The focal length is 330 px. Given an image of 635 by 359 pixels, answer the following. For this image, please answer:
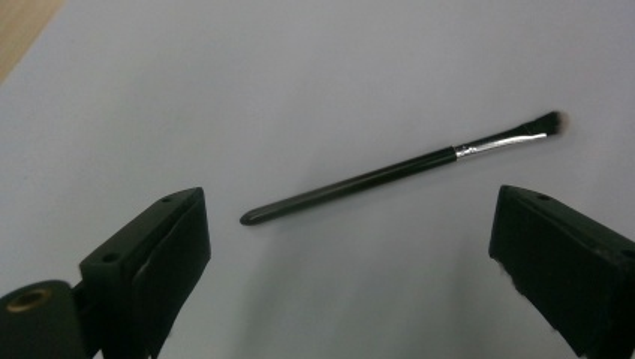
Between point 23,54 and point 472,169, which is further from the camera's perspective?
point 23,54

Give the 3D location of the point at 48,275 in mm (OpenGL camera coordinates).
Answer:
(-136, -49, -163)

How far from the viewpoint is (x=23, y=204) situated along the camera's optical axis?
0.560ft

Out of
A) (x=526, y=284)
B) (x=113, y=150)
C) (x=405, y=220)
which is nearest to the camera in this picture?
(x=526, y=284)

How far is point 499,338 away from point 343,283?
0.227 feet

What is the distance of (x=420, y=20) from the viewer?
162mm

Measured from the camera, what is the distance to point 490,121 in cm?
15.1

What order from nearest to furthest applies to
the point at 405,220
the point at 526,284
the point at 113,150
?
the point at 526,284 < the point at 405,220 < the point at 113,150

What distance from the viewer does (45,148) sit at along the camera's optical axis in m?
0.174

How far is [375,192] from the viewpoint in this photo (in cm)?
15.1

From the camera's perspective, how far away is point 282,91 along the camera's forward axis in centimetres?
16.4

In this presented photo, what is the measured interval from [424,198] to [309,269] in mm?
62

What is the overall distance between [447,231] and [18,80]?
244mm

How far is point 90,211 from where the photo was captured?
0.544 feet

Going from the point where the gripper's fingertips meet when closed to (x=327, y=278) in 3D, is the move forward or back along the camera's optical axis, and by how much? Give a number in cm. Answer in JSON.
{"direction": "forward", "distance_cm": 3.4}

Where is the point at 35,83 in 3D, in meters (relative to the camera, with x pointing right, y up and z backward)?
(-0.159, 0.055, -0.181)

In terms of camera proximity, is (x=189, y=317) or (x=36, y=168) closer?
(x=189, y=317)

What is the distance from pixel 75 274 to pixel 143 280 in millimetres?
135

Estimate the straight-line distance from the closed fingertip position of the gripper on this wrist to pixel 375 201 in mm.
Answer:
41

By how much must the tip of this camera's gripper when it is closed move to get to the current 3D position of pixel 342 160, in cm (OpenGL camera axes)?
(0.2, 1.7, -4.2)

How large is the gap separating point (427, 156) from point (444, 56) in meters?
0.051

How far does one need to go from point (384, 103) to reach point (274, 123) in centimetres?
5.4

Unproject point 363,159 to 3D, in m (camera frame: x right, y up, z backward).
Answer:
(0.021, 0.010, -0.154)

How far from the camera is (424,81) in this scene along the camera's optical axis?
0.157m

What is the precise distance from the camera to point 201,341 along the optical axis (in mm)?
150

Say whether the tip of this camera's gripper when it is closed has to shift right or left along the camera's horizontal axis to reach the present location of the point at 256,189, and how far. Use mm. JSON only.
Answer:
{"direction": "left", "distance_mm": 39}

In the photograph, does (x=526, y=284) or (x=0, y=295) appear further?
(x=0, y=295)
